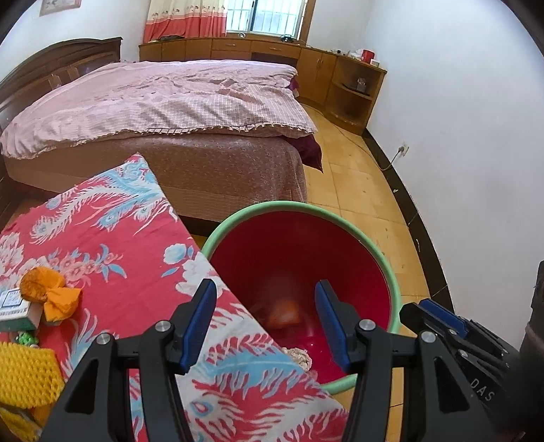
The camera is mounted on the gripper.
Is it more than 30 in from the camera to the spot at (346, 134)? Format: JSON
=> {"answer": true}
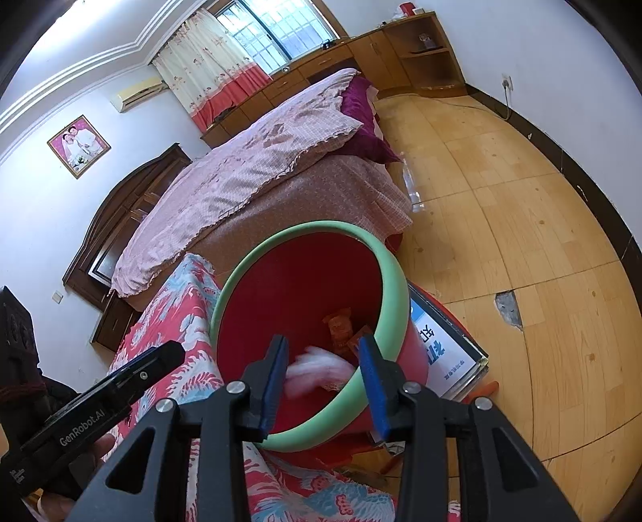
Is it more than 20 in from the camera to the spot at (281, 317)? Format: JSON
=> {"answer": false}
